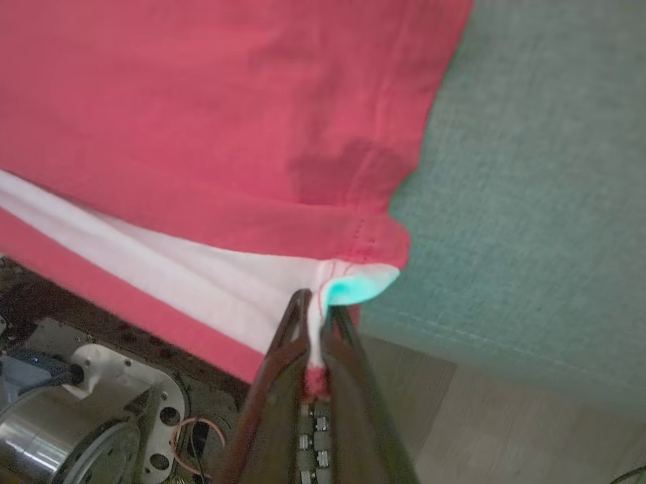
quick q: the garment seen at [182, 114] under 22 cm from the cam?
yes

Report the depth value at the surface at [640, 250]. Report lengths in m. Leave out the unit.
0.113

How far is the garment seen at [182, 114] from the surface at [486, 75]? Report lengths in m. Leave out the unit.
0.105

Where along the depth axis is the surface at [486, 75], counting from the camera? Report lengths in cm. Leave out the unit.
10.9

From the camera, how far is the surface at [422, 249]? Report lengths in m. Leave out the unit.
0.130

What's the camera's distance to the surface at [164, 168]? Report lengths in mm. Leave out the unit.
126

